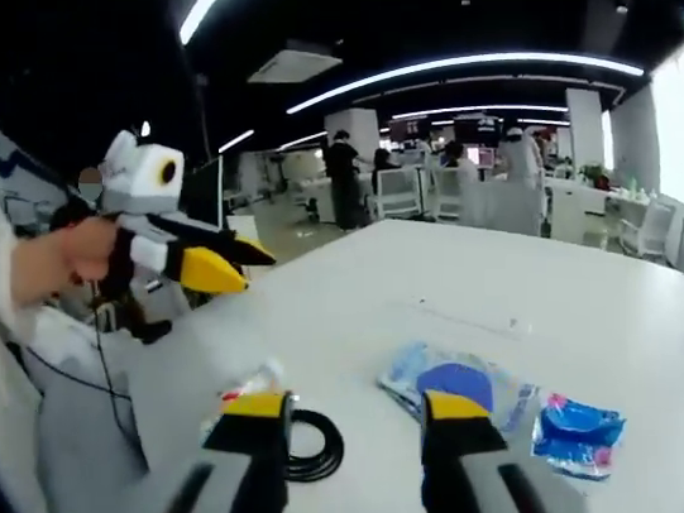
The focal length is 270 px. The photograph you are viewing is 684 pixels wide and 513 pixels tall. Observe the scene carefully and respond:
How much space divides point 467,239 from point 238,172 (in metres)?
5.67

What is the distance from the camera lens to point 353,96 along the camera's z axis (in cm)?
517.2

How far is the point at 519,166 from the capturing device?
2.02 m

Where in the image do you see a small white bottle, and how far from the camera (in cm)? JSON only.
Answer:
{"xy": [247, 384], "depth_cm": 31.3}

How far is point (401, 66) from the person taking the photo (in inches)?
128.32

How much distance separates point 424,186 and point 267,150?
393.2cm

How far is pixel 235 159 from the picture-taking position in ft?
17.69

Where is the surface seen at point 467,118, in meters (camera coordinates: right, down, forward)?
(1.518, -1.757, 2.708)

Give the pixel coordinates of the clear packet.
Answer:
(460, 383)

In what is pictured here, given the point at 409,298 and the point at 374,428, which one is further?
the point at 409,298

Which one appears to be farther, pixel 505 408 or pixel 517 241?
pixel 517 241

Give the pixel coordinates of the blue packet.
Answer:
[578,431]

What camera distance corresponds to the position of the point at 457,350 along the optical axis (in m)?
0.38

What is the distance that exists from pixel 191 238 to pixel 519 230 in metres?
1.28

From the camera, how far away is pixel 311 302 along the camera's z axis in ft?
2.02

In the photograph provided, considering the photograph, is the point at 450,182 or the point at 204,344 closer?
the point at 204,344

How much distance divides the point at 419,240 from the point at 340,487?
2.679 ft

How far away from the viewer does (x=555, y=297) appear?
44.1 centimetres

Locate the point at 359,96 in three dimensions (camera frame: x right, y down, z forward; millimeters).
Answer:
(357, -3598, 5160)

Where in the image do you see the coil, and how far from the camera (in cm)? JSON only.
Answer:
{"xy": [310, 446], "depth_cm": 26.3}

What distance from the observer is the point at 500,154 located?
2211mm
